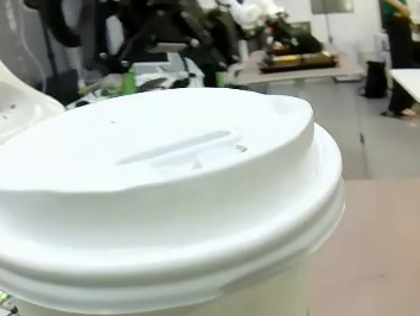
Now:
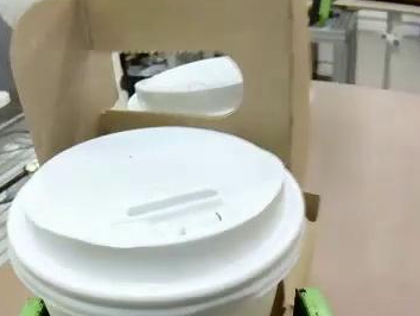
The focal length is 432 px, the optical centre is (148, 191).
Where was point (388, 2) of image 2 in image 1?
[292, 71]
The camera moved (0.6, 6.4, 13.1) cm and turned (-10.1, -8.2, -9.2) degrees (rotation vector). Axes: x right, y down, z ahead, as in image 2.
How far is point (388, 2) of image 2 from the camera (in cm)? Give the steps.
Same point in image 1: (292, 71)
Lens distortion: too large to triangulate
Estimated depth ~ 154.9 cm
